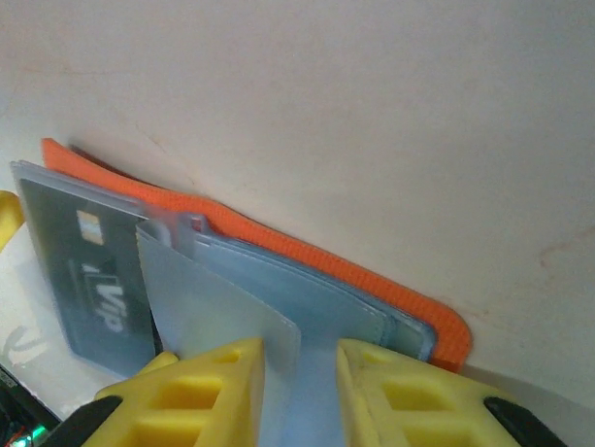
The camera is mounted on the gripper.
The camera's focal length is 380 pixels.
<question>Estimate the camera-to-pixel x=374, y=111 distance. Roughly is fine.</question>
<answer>7 cm</answer>
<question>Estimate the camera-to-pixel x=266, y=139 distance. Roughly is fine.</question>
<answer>9 cm</answer>
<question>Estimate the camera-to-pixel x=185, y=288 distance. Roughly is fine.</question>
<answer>11 cm</answer>
